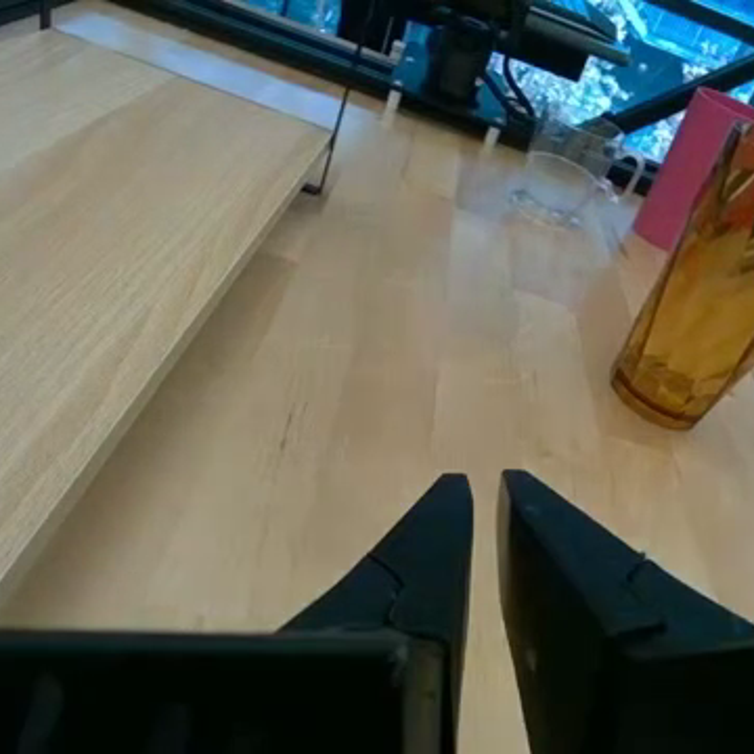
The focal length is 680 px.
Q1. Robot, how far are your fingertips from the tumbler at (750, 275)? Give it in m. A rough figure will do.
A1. ~0.29 m

